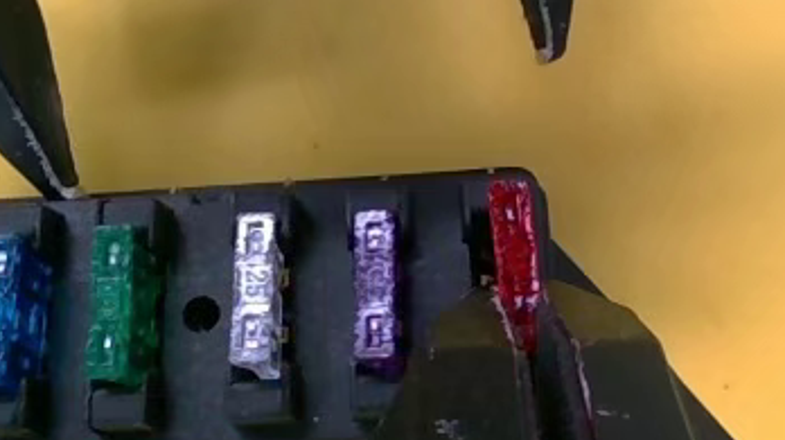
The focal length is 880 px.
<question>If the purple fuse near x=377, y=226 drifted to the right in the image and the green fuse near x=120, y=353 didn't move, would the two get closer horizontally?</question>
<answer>No.</answer>
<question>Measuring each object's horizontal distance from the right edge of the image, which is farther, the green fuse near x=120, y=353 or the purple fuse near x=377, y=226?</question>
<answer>The green fuse.</answer>
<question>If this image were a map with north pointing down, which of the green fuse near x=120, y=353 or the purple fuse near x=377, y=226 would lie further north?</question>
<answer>The green fuse.</answer>
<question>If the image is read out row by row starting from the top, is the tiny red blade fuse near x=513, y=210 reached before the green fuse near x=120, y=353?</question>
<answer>Yes.</answer>
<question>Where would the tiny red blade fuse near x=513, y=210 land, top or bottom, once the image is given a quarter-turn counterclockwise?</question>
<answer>Top.</answer>
